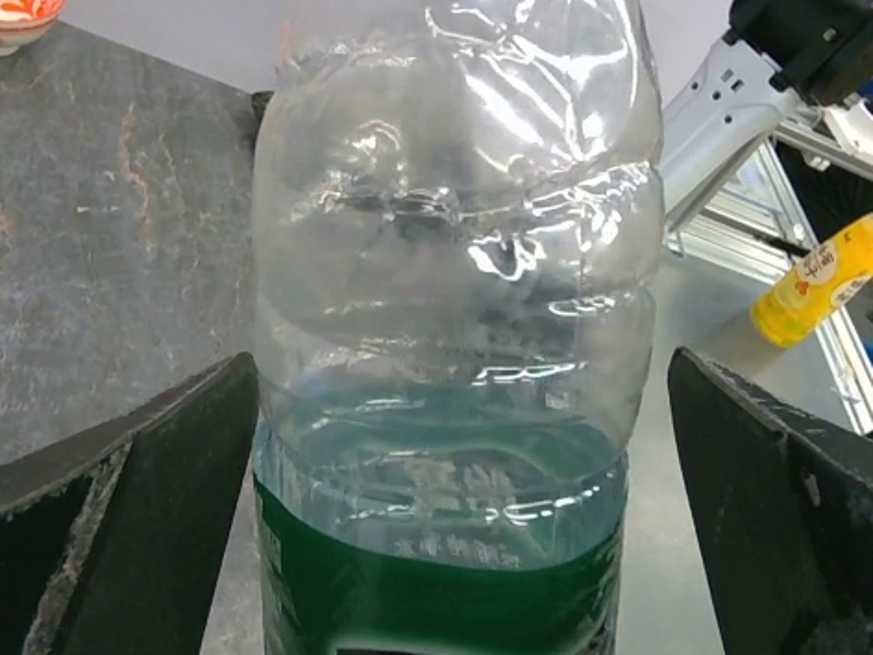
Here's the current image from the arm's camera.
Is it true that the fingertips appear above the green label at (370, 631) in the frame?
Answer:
Yes.
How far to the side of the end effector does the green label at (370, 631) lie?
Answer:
Roughly 11 mm left.
